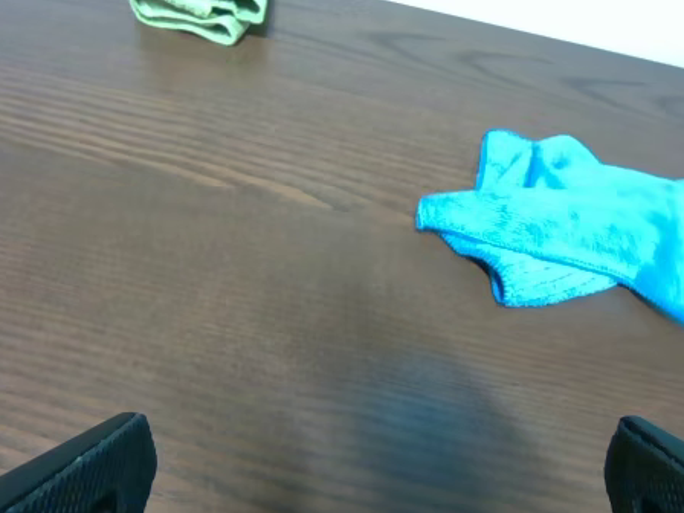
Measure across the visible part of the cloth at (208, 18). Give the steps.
Actual size ≈ 10.5 cm
Opposite edges: (138, 18), (263, 18)
Apparent size = 263 - 138 = 125 px
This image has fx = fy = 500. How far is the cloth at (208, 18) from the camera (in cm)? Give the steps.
Distance = focal length × actual size / apparent size = 500 × 10.5 / 125 = 42.0 cm
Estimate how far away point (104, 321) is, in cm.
23.8
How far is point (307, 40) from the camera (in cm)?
45.4
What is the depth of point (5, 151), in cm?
29.8
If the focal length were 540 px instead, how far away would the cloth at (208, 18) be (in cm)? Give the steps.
Distance = focal length × actual size / apparent size = 540 × 10.5 / 125 = 45.4 cm
